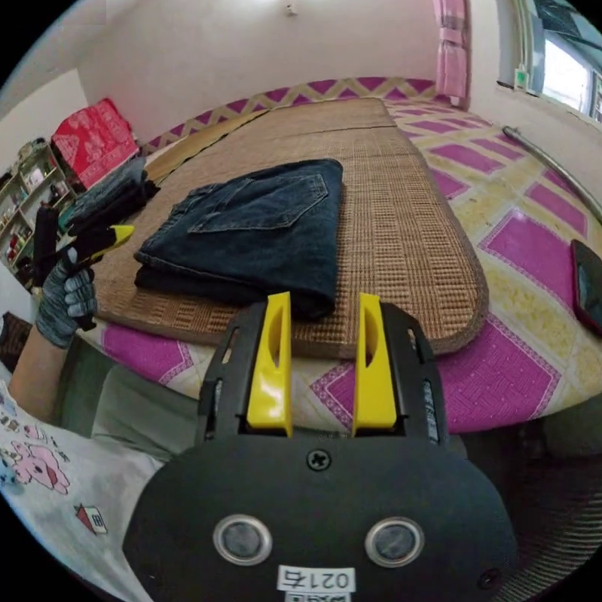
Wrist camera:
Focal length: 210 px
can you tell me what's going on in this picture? a gripper with yellow fingers is facing folded dark denim on a brown woven mat, while a person in a white top holds another gripper off to the left.
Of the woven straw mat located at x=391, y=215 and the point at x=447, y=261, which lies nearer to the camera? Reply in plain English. the point at x=447, y=261
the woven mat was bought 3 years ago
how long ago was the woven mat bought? 3 years ago
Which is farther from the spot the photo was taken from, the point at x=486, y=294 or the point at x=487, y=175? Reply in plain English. The point at x=487, y=175 is the farther one.
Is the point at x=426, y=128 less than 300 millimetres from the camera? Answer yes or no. No.
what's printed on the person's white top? cartoon pictures, including a pink character
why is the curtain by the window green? it isn't green, it's pink
